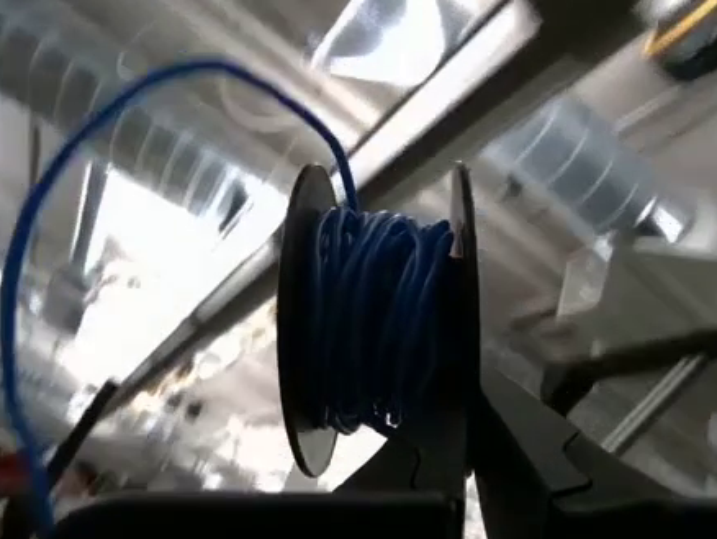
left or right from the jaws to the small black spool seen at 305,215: left
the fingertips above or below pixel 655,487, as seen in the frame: above
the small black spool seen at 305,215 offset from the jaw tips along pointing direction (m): 0.022
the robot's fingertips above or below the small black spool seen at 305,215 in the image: below
